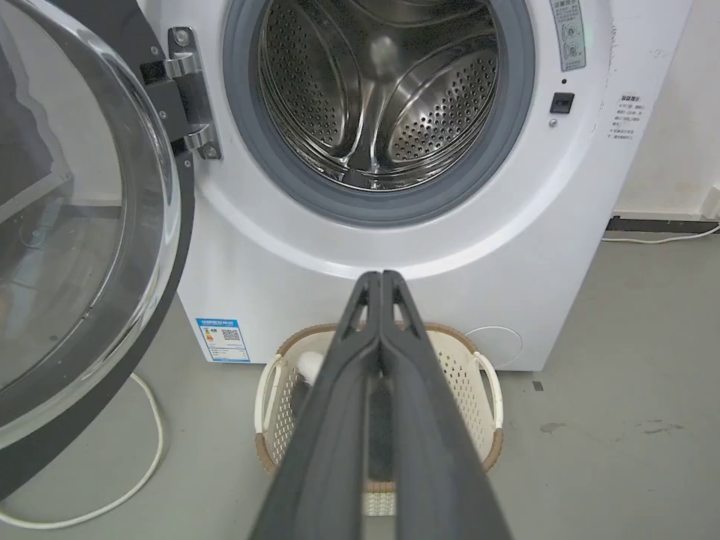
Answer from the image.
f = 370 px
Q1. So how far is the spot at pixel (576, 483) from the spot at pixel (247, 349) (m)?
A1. 0.560

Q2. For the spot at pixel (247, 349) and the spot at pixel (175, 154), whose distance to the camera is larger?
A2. spot at pixel (247, 349)

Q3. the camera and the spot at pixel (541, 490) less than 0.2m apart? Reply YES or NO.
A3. NO.

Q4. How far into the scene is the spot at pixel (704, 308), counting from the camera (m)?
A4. 0.771

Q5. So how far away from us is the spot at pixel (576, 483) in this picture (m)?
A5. 0.515

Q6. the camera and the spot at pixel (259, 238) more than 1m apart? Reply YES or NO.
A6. NO.

